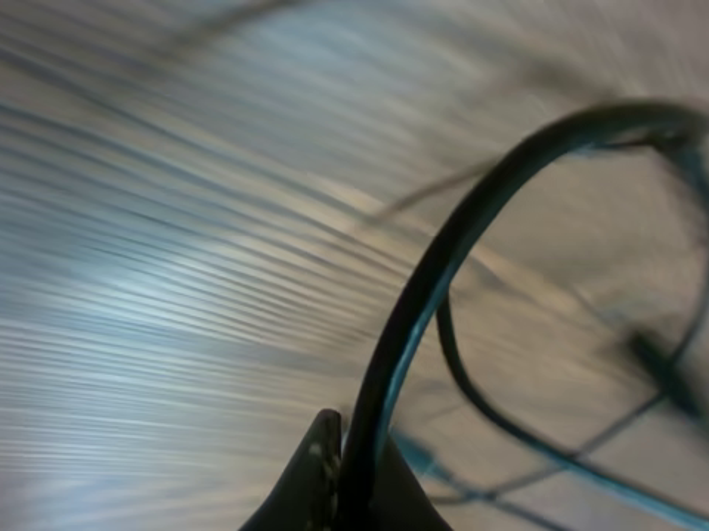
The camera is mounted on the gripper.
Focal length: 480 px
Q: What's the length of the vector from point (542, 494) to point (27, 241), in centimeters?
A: About 39.3 cm.
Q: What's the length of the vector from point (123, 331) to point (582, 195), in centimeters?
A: About 18.1 cm.
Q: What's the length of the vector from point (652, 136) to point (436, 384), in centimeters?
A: About 14.4 cm.
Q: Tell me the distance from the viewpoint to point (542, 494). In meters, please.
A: I'd say 0.379 m.
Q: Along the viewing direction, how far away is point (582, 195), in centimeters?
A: 19.3 cm.
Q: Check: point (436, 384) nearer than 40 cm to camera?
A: Yes
